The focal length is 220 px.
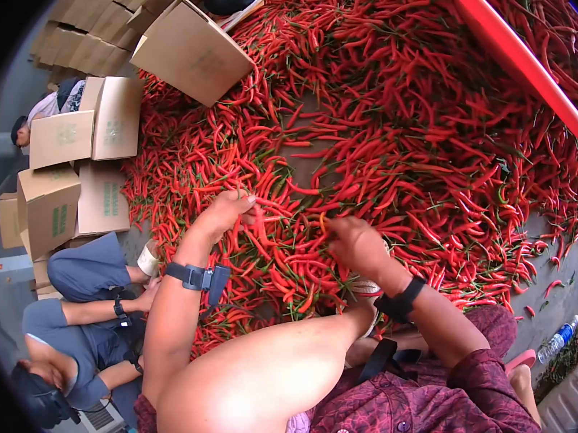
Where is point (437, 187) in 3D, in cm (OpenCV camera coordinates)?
(29.7, -6.2, 37.2)

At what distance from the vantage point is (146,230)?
2.531 feet

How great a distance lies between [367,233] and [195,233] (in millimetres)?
274

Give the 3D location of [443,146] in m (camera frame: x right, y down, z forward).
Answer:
(0.301, -0.143, 0.344)

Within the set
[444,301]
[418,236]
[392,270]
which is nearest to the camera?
[444,301]

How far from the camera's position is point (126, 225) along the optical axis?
79.9 cm

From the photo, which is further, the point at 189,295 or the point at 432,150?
the point at 432,150

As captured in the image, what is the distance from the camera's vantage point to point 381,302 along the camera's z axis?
345 millimetres

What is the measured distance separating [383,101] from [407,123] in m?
0.07

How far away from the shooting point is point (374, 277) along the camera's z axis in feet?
1.05

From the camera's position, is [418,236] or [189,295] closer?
[189,295]

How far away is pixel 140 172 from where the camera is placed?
712 millimetres

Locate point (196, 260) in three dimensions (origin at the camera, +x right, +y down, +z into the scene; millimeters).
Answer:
(-142, 65, 313)

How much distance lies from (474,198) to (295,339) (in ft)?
1.30

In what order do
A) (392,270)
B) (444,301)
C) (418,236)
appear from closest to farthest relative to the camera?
(444,301), (392,270), (418,236)

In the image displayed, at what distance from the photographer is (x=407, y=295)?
11.25 inches

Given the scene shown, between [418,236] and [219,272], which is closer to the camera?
[219,272]

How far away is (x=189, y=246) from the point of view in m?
0.30

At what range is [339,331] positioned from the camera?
11.54 inches

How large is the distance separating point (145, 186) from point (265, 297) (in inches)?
24.03

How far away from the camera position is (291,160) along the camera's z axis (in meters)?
0.53

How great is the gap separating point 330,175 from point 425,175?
21.2 cm

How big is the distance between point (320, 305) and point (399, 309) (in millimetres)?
200
